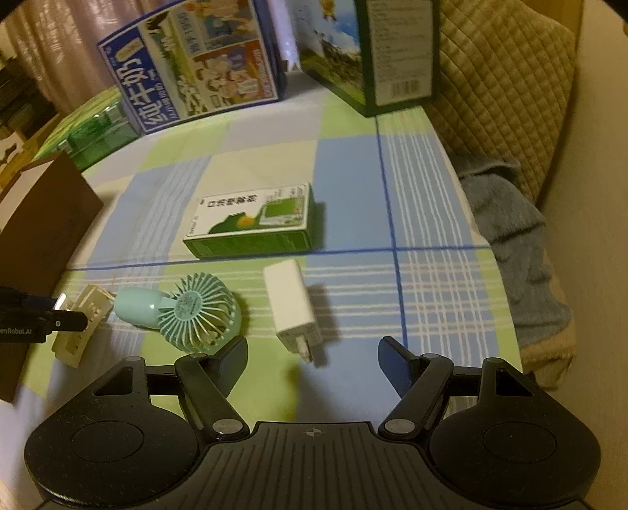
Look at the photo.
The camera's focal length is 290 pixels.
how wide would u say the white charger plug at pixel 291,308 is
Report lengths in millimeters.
approx. 26 mm
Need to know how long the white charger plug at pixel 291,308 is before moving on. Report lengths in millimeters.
approx. 73 mm
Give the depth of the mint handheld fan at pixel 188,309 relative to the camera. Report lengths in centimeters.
approx. 20.0 cm
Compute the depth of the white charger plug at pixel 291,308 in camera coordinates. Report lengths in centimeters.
approx. 18.2 cm
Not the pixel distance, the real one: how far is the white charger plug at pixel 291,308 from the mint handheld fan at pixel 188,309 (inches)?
approx. 3.2 in
